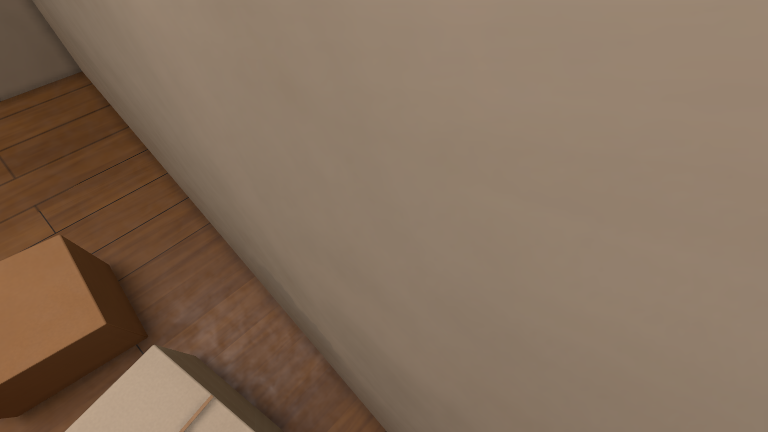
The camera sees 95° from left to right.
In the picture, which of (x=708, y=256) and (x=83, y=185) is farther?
(x=83, y=185)

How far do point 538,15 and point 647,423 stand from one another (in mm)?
189

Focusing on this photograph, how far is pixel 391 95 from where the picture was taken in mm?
162

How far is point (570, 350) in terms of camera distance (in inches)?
7.02

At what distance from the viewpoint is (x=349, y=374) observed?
0.97 meters

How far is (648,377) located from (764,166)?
10.7 cm

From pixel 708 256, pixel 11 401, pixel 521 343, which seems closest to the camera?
pixel 708 256

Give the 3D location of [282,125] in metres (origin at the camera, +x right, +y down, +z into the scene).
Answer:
(-0.079, -0.071, 0.276)

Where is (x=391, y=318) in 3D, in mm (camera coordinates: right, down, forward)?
(8, 108, 370)

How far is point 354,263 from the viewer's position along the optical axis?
351mm

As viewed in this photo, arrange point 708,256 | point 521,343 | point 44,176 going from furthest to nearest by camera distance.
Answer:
1. point 44,176
2. point 521,343
3. point 708,256

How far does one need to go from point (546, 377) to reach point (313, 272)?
367 millimetres

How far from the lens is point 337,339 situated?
29.22 inches

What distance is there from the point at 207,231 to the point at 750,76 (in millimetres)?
1465

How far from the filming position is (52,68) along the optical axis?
4.699 feet

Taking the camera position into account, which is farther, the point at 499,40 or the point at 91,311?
the point at 91,311

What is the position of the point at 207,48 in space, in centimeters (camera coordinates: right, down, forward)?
(-14.7, -14.0, 29.5)

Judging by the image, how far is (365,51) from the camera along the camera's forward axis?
6.20 inches

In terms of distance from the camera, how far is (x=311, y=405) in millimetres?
1159

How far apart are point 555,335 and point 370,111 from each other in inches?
5.84

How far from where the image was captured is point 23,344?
85.0 cm

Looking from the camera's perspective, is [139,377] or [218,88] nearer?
[218,88]

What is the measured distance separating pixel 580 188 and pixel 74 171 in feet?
5.69
